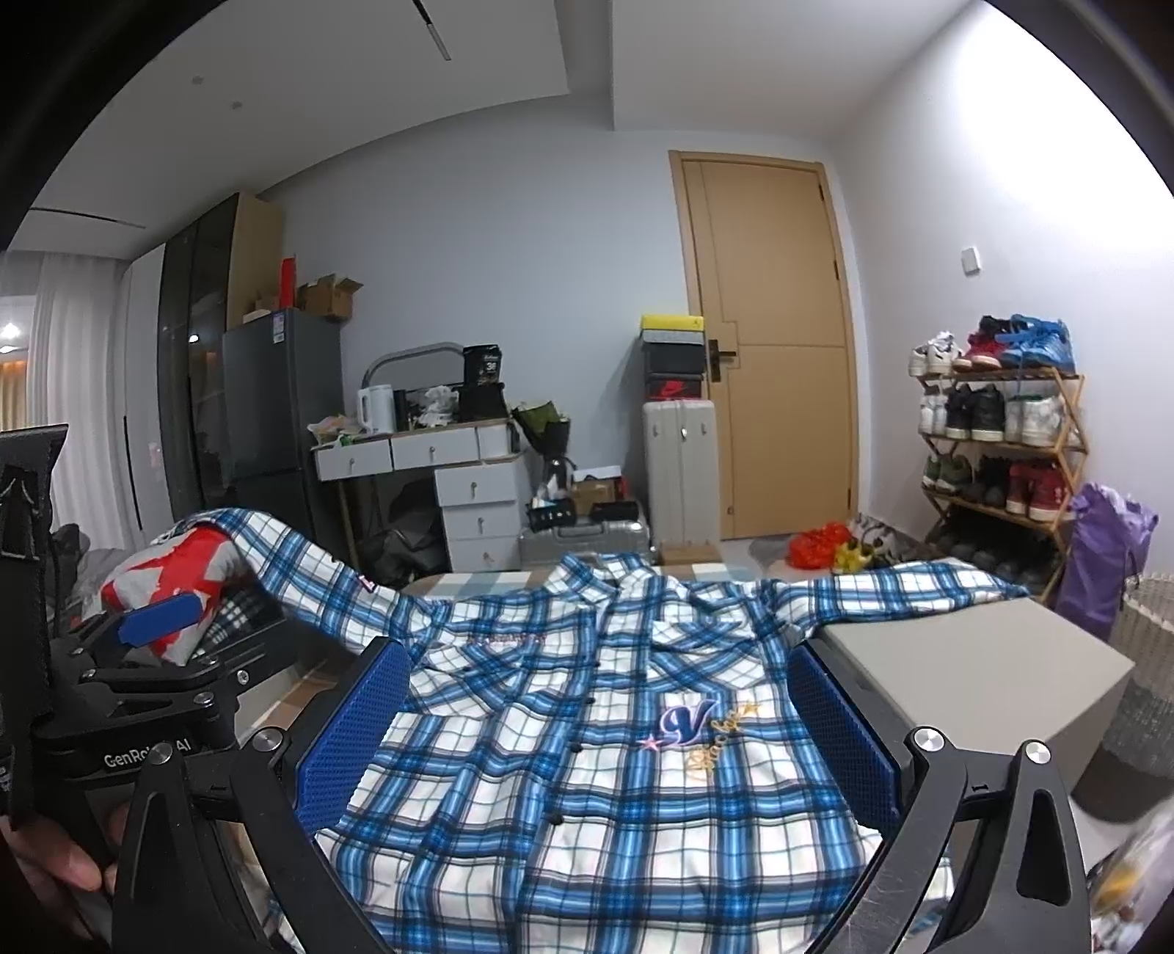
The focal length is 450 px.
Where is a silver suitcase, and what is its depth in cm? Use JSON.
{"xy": [679, 428], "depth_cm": 174.3}
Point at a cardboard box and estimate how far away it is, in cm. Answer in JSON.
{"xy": [328, 296], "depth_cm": 183.3}
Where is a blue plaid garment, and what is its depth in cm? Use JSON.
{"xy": [596, 766], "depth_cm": 37.4}
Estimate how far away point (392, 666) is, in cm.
9.9
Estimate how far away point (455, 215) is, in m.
1.90
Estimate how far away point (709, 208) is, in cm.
190.3
